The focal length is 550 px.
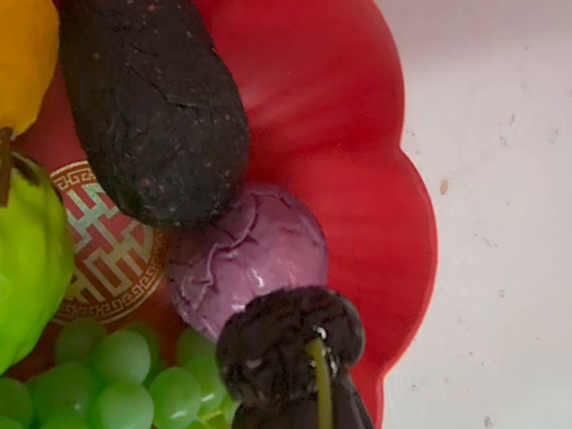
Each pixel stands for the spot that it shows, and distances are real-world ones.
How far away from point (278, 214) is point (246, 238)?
0.050ft

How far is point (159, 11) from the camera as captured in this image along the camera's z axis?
0.171m

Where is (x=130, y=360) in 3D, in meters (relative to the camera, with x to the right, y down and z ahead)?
(-0.050, 0.043, 0.194)

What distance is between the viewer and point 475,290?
0.322 m

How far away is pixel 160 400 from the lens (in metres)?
0.198

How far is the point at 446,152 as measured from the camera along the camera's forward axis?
299 mm

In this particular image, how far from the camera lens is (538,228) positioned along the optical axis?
0.341 meters

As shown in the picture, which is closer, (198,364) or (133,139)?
(133,139)

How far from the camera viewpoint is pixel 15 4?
0.148 meters

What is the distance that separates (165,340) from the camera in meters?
0.241

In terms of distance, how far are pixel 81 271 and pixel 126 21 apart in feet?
0.319

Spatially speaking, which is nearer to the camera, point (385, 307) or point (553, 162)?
point (385, 307)

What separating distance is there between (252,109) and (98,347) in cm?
10.4

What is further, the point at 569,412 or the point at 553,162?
the point at 569,412

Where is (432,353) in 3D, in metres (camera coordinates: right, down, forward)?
(0.082, 0.069, 0.314)

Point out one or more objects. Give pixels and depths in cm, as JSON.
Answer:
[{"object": "gold emblem", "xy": [109, 252], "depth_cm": 22.6}, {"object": "fruit bowl", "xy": [295, 46], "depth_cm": 21.8}]

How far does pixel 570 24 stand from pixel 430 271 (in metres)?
0.202

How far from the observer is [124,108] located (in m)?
0.170
